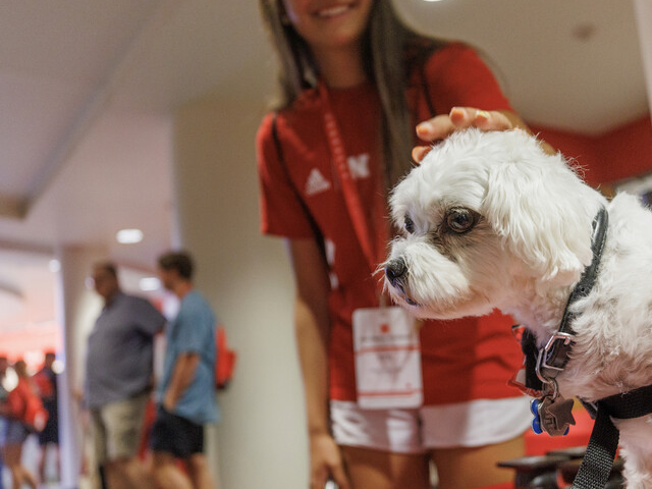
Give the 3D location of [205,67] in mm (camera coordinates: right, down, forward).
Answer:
(-801, -1182, 4455)

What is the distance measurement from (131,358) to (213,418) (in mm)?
846

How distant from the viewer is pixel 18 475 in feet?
14.2

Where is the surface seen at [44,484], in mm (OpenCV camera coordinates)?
(-2176, 1868, 5032)

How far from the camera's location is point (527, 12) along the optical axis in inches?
138

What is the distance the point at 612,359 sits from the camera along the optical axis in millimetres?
669

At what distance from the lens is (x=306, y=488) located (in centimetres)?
462

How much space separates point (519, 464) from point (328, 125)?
0.87 meters

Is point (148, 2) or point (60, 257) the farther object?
point (60, 257)

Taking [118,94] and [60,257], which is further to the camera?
[60,257]

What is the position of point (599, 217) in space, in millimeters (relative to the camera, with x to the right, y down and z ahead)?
(326, -32, 740)

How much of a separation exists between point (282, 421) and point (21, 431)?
1.85 m

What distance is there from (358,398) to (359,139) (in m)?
0.61

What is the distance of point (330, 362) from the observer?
1579mm

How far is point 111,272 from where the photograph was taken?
4.85 metres

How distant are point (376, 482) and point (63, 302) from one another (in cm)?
801

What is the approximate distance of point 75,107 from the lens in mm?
4701

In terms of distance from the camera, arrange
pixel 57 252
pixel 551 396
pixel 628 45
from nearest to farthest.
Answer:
1. pixel 551 396
2. pixel 628 45
3. pixel 57 252

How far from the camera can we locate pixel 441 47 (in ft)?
4.81

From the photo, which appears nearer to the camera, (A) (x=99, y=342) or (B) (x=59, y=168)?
(A) (x=99, y=342)

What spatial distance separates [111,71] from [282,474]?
9.73 ft

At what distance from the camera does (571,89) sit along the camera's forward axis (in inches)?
108

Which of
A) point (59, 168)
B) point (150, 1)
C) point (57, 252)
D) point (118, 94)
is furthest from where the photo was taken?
point (57, 252)
